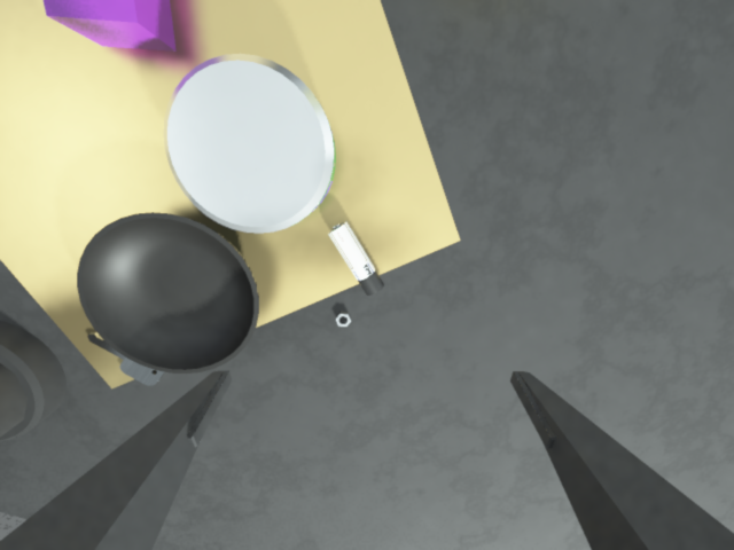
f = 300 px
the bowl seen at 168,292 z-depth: 20.1 centimetres.
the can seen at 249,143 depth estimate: 14.9 centimetres.
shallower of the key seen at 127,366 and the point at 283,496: The key seen at 127,366.
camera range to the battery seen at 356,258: 19.1 centimetres.
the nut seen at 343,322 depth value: 21.8 centimetres.
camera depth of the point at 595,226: 20.8 centimetres.
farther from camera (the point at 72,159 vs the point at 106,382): The point at 106,382.
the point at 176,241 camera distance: 19.0 centimetres.
